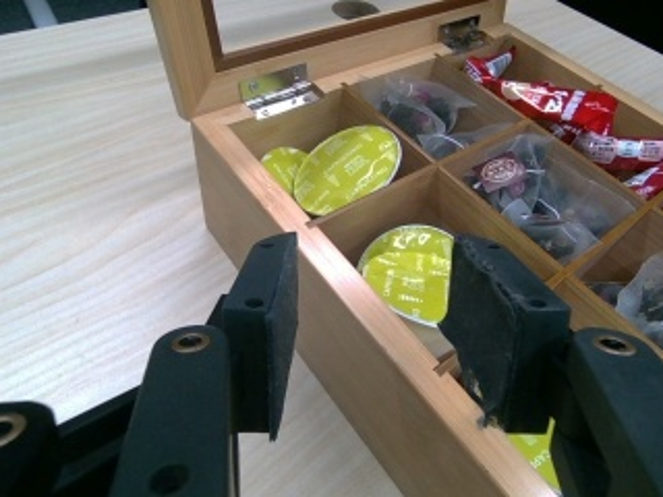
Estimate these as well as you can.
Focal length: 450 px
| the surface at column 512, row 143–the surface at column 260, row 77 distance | 0.127 metres. |
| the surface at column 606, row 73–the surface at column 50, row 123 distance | 0.476 metres. |
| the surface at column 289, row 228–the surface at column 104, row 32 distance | 0.323 metres. |
